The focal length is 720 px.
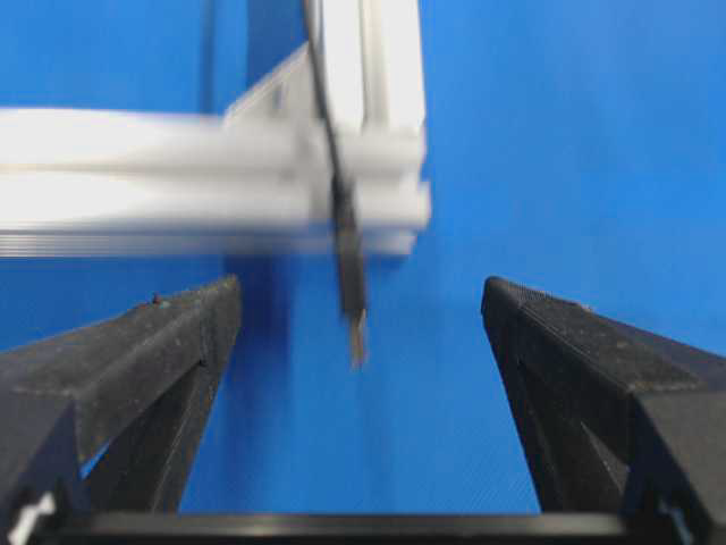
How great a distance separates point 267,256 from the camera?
8.39 inches

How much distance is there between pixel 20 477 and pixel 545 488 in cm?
8.7

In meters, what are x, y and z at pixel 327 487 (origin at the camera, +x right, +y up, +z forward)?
(-0.006, -0.060, 0.197)

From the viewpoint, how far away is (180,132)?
7.46 inches

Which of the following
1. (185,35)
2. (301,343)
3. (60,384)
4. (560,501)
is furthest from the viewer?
(185,35)

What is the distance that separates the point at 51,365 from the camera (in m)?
0.089

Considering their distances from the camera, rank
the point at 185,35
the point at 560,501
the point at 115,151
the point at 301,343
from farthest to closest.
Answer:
the point at 185,35 > the point at 301,343 > the point at 115,151 > the point at 560,501

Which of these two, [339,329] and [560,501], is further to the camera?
[339,329]

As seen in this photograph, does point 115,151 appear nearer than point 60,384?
No

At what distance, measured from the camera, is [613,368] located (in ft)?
0.303

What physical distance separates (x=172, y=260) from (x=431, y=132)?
0.093m

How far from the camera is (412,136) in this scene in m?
0.203

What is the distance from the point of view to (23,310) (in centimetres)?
19.6

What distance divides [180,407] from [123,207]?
0.075 metres

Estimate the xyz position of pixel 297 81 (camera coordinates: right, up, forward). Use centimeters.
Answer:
(-1.5, 5.3, 20.6)

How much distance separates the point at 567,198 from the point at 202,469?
14.2 centimetres

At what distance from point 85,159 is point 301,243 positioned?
0.202 feet

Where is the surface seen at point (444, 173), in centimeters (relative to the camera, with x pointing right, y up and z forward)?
(3.0, 3.0, 23.2)

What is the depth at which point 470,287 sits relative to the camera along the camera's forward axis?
0.725 ft

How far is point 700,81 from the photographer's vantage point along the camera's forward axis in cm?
26.3

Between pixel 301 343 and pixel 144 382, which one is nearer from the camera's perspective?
pixel 144 382

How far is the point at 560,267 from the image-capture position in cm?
22.8

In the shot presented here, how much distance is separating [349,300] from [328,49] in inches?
3.08
